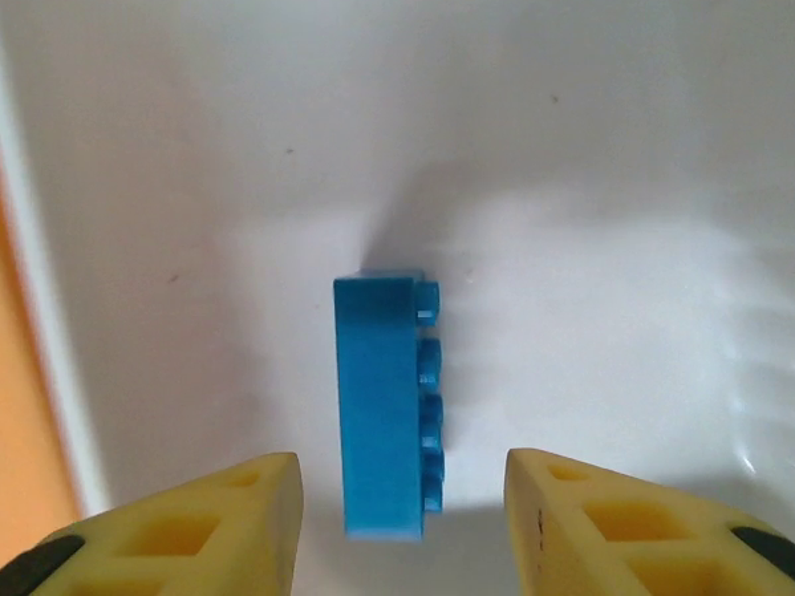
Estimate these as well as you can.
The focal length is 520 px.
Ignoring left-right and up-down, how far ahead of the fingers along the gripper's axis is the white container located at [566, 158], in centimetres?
7.5 cm in the pointing direction.
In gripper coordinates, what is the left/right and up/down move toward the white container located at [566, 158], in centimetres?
The gripper should go 4.7 cm to the right and 4.1 cm up.
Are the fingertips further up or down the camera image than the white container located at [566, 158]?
The fingertips are further down in the camera image.
